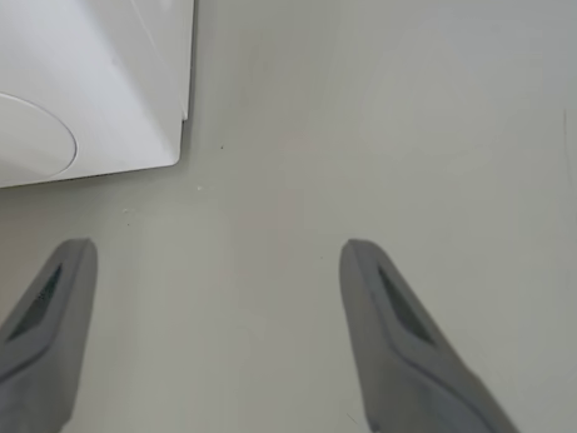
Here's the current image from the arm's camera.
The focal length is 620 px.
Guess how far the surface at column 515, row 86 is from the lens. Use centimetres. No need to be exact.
About 39 centimetres.
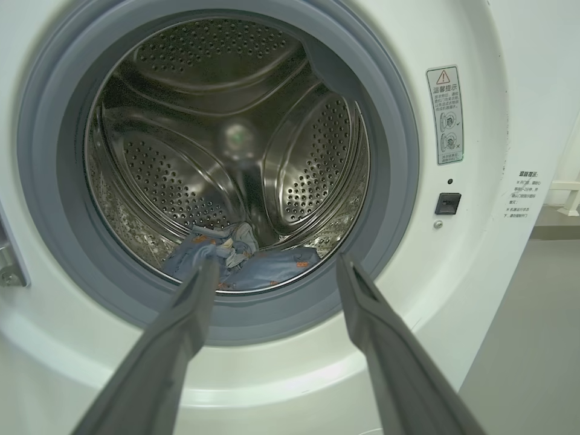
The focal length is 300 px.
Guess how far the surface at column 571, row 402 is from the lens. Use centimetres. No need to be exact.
About 58 centimetres.
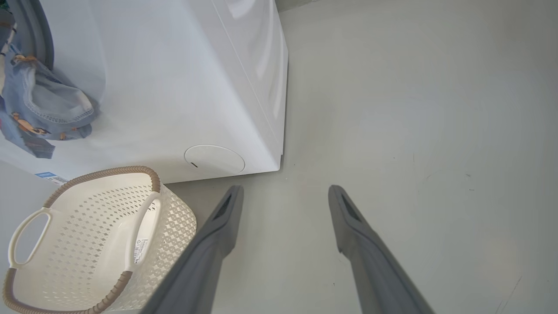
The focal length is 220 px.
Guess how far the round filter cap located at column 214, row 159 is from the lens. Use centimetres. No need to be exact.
About 38 centimetres.
